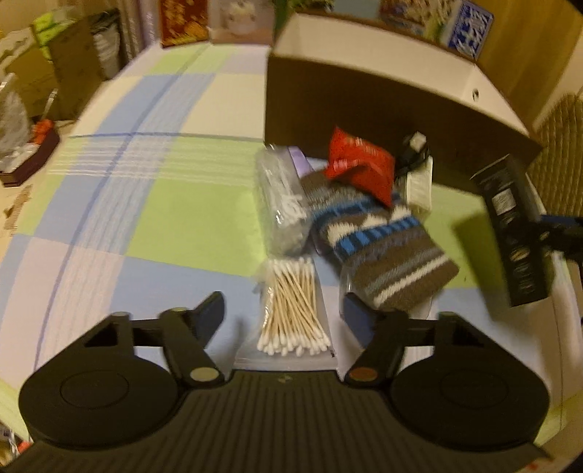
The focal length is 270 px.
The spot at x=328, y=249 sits 22.7cm from the camera.
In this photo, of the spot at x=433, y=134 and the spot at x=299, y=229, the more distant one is the spot at x=433, y=134.
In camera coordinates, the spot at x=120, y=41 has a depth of 103.7cm.
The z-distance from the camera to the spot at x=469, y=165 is 26.6cm.
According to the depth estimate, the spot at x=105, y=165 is 28.1cm from the camera.
